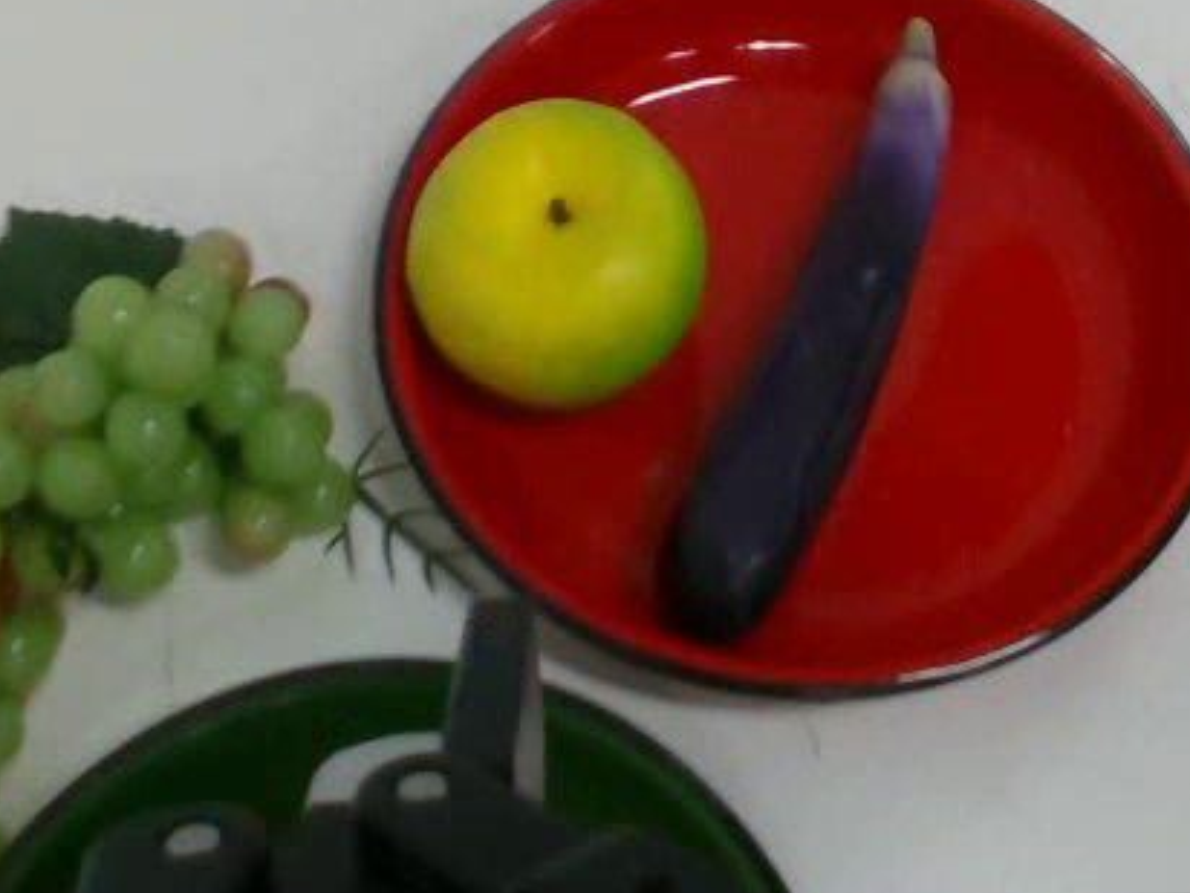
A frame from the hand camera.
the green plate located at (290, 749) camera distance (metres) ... 0.45
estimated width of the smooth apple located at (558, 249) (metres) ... 0.08
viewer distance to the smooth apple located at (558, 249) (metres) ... 0.46
